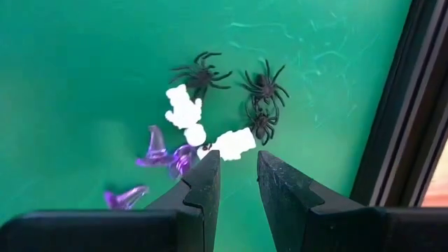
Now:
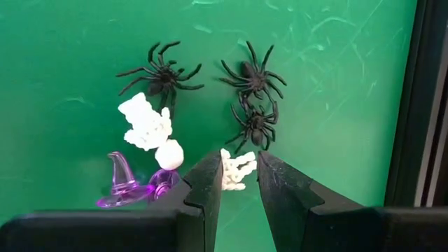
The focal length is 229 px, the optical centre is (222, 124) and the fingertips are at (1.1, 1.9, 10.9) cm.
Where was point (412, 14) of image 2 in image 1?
[391, 59]
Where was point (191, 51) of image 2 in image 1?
[224, 60]
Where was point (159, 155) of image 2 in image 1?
[187, 134]
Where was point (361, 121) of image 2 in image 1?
[340, 134]
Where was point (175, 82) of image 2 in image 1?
[209, 81]
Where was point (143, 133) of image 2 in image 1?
[180, 115]
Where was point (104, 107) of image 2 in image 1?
[156, 90]
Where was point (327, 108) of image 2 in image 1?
[315, 119]
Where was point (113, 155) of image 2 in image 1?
[152, 128]
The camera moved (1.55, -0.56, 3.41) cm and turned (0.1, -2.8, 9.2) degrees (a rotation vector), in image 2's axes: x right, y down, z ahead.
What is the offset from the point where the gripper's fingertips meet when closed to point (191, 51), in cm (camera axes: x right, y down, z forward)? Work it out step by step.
Same point in image 1: (224, 60)
Lens distortion: small
Corrected for the turn = (224, 60) rotated by (-0.1, 2.8, -9.2) degrees = (225, 60)
Disparity in x = 225 - 191 = 34 px
Pixels from centre = 225 - 222 = 3 px
Depth = (focal length × move right - pixels from centre × move ahead) / disparity = (229 × 1.55 - 3 × 3.41) / 34 = (354.95 - 10.23) / 34 = 344.72 / 34 = 10.1 cm
Right of the camera = (x - centre x) × depth / focal length = (191 - 222) × 10.1 / 229 = -1.4 cm
Down from the camera = (y - centre y) × depth / focal length = (51 - 124) × 10.1 / 229 = -3.2 cm
Offset = (right, down, depth) - fingertips = (-1.4, -3.2, 10.1) - (1.1, 1.9, 10.9) = (-2.5, -5.1, -0.8) cm
Between the fingers? no
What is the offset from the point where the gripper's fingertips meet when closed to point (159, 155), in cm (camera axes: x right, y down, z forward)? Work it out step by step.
Same point in image 1: (187, 134)
Lens distortion: small
Corrected for the turn = (187, 134) rotated by (-0.1, 2.8, -9.2) degrees = (200, 139)
Disparity in x = 200 - 159 = 41 px
Pixels from centre = 200 - 222 = -22 px
Depth = (focal length × move right - pixels from centre × move ahead) / disparity = (229 × 1.55 - (-22) × 3.41) / 41 = (354.95 - (-75.02)) / 41 = 429.97 / 41 = 10.5 cm
Right of the camera = (x - centre x) × depth / focal length = (159 - 222) × 10.5 / 229 = -2.9 cm
Down from the camera = (y - centre y) × depth / focal length = (155 - 124) × 10.5 / 229 = 1.4 cm
Offset = (right, down, depth) - fingertips = (-2.9, 1.4, 10.5) - (1.1, 1.9, 10.9) = (-4.0, -0.5, -0.4) cm
Between the fingers? maybe
